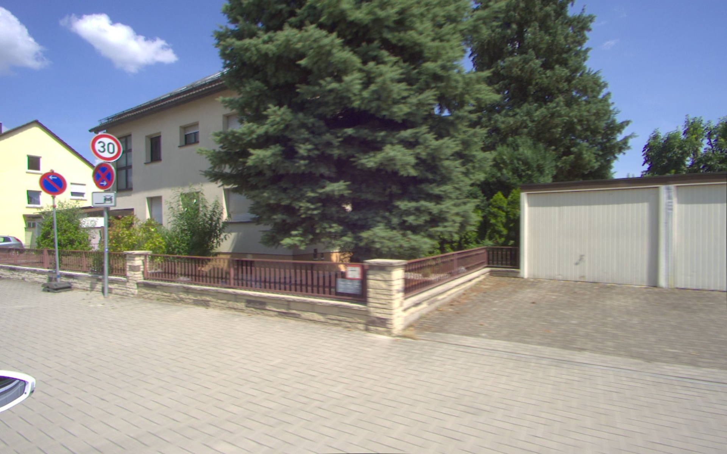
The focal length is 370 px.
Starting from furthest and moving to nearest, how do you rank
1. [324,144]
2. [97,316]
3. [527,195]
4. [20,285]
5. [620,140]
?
[620,140] → [20,285] → [527,195] → [97,316] → [324,144]

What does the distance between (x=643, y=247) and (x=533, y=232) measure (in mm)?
2284

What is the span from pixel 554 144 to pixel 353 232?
1029 centimetres

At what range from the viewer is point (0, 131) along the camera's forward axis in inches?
1270

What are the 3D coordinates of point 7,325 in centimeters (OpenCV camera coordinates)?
(-592, 146, 618)

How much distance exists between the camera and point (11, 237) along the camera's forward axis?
2567cm

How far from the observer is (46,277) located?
1087cm

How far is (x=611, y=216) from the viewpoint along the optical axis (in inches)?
340

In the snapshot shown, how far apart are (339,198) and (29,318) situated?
19.2ft

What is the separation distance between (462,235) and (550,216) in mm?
2875

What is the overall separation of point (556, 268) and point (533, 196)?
183 cm

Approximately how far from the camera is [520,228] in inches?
455

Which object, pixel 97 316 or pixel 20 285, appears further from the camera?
pixel 20 285

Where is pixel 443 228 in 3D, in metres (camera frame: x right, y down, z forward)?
(1.53, -0.10, 7.11)

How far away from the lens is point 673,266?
796cm

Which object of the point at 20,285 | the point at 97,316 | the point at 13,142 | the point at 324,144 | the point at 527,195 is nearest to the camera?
the point at 324,144

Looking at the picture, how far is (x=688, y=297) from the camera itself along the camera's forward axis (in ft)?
23.4

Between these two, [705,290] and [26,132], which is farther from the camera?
[26,132]

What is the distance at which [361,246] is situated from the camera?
6426 millimetres

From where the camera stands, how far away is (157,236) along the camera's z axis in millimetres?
10356

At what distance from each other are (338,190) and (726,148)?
33.7 m

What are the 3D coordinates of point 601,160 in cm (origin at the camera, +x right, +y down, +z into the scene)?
(859, -255, 1347)

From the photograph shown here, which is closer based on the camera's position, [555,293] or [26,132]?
[555,293]
